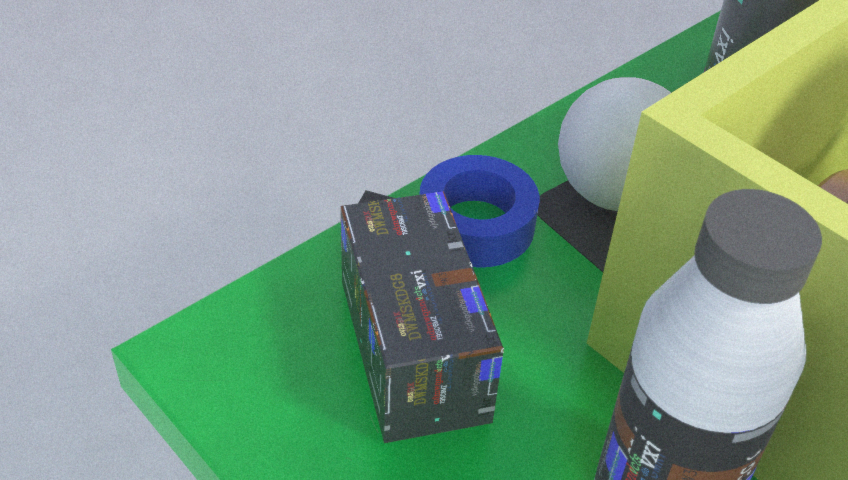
> I'd like to know which is nearer the camera: the bottle seen at <717, 347> or the roll of tape seen at <493, 190>.
Options: the bottle | the roll of tape
the bottle
> The length of the box seen at <419, 317> is what?
Options: 9.3 cm | 15.3 cm | 25.3 cm
9.3 cm
